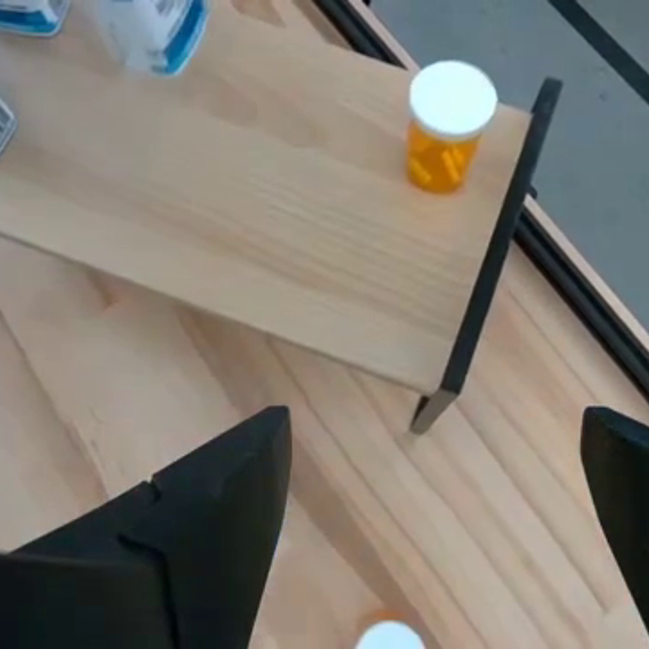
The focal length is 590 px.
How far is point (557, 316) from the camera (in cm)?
49.7
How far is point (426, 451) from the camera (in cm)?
45.7
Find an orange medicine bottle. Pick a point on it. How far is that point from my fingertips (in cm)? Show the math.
Where the fingertips would meet: pixel (445, 427), depth ≈ 10.9 cm
Orange medicine bottle: pixel (451, 89), depth ≈ 29.9 cm
Forward = object depth − fingertip depth = 29.9 − 10.9 = 19.0 cm
Right of the fingertips ≈ 2.2 cm
Down from the fingertips ≈ -14.1 cm
Total distance = √(forward² + right² + down²) = √(19.0² + 2.2² + (-14.1)²) = 23.8 cm
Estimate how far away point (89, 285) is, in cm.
47.9
